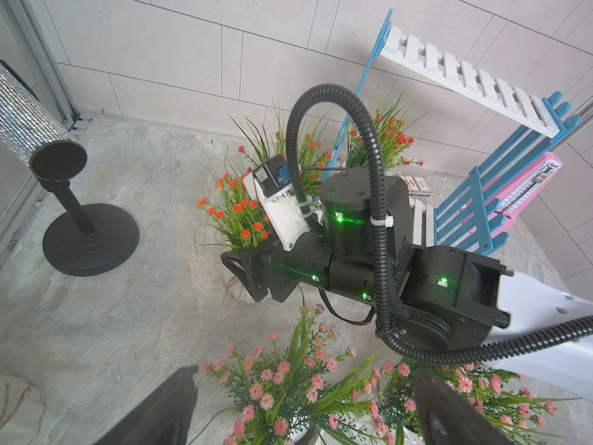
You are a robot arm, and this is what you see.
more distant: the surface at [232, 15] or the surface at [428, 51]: the surface at [232, 15]
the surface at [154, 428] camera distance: 6.7 centimetres
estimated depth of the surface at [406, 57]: 34.0 centimetres
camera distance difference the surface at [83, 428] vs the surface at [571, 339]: 13.5 centimetres
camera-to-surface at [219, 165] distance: 52.4 centimetres
